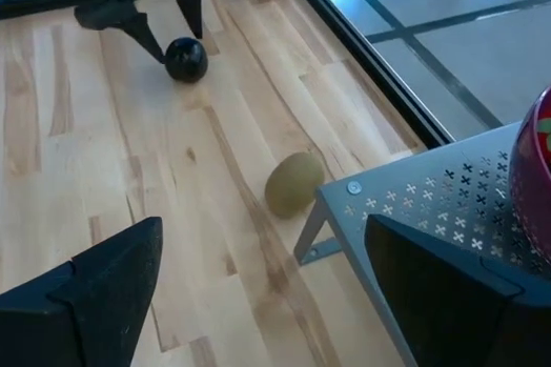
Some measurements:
Prompt: From the camera's view, does the kiwi sit to the right or to the left of the purple bowl located at [549, 218]?
Response: left

Prompt: Will moving the gripper forward by 10 centimeters undershoot the kiwi at the fingertips? Yes or no?
Response: yes

